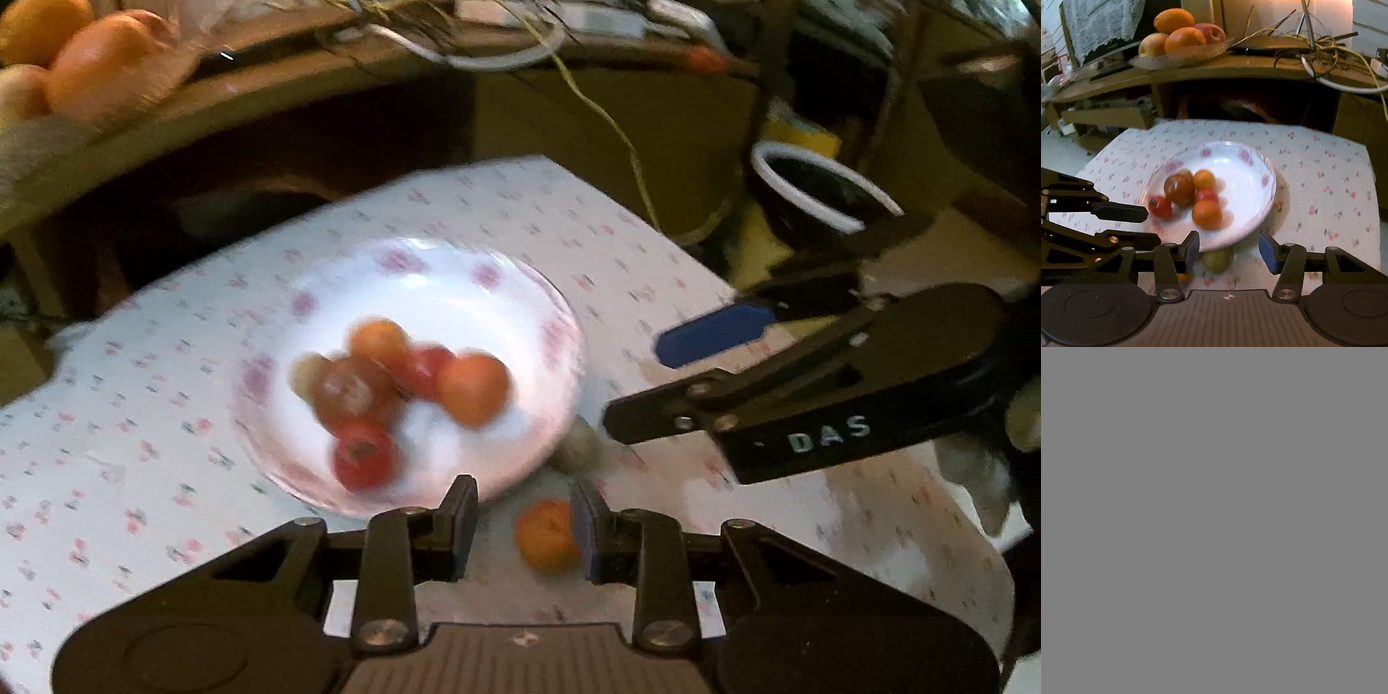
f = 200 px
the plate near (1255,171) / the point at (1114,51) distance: 31.2in
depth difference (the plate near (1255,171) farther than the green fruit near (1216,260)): 3.3in
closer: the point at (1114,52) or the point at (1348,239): The point at (1348,239)
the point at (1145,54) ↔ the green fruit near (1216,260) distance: 16.7in
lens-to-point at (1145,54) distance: 14.3in
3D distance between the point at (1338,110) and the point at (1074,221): 20.6in
